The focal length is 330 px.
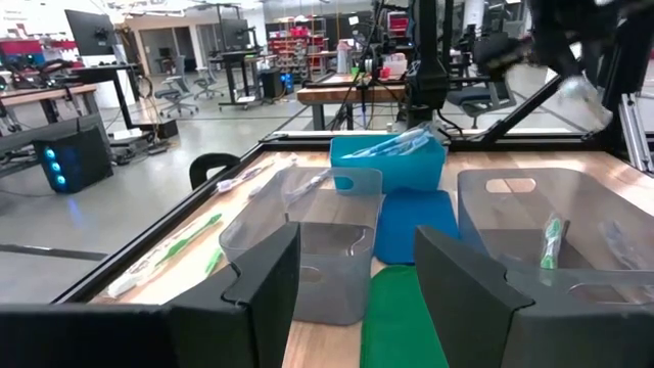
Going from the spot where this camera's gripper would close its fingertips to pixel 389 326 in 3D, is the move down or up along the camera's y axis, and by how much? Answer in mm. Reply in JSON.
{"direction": "down", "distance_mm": 106}

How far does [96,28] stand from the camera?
10.318 feet

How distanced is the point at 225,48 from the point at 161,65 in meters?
1.00

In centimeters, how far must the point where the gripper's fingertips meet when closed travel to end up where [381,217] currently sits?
37.1

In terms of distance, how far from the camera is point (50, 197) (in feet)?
9.45

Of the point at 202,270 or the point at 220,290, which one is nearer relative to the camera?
the point at 220,290

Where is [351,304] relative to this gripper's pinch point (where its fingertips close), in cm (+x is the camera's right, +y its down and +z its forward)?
(0.9, 8.4, 18.3)

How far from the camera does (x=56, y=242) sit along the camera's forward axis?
85.86 inches

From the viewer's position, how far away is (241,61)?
4.60 meters

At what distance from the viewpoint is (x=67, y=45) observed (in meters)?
3.33

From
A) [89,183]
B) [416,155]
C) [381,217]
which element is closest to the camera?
[381,217]

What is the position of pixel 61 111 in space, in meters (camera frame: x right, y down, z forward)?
(-2.826, -0.800, 3.456)

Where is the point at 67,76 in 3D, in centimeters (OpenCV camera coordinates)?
(-223.1, -95.1, 279.2)

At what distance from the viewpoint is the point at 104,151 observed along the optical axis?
3239 mm

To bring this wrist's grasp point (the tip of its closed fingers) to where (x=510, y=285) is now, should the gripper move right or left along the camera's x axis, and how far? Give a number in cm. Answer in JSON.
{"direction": "right", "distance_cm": 2.6}

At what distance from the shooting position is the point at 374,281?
1.160ft

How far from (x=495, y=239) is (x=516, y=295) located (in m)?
0.39

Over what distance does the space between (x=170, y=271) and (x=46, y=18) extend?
14.215ft

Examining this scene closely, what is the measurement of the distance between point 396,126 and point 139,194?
2.73 metres

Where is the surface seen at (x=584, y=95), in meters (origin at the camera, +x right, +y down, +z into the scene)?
(0.266, -0.097, 0.343)

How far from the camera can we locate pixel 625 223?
320 mm

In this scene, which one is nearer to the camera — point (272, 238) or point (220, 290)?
point (220, 290)

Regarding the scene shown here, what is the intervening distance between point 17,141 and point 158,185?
1.20 meters

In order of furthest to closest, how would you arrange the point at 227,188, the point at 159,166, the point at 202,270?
the point at 159,166 > the point at 227,188 > the point at 202,270

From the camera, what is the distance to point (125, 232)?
2243 mm

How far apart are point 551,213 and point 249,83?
16.968 ft
